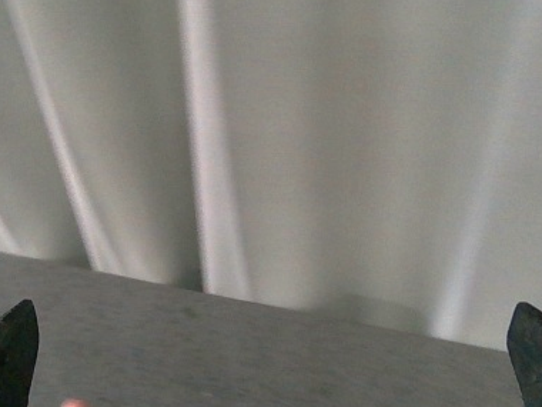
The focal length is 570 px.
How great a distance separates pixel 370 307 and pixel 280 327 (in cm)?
8.7

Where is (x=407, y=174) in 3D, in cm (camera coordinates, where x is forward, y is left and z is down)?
(44.1, -10.2, -2.2)

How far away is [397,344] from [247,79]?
0.249m

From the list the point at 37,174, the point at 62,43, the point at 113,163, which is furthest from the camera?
the point at 37,174

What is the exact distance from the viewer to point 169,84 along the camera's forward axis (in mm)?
438

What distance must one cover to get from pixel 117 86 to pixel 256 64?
12.6 cm

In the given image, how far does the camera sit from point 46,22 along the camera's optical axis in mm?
371

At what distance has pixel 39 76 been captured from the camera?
0.394m

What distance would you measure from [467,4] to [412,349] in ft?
0.859

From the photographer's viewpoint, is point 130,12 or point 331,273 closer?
point 130,12

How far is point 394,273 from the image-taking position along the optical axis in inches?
19.88

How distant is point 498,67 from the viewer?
0.325 meters

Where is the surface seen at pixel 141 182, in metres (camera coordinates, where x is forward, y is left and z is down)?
(0.479, 0.111, -0.018)

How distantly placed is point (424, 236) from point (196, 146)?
19.9cm

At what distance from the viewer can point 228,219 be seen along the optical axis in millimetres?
452

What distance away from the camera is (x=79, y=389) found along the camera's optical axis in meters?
0.455

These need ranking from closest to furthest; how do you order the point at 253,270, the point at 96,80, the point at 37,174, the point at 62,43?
the point at 62,43 < the point at 96,80 < the point at 253,270 < the point at 37,174

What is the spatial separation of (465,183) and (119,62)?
25.9 centimetres

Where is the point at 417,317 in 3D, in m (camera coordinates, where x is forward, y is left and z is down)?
(0.504, -0.124, 0.098)

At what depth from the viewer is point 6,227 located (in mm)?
565

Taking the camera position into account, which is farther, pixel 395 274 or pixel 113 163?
pixel 395 274

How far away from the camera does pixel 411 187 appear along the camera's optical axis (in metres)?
0.447

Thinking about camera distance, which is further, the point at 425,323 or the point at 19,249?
the point at 19,249
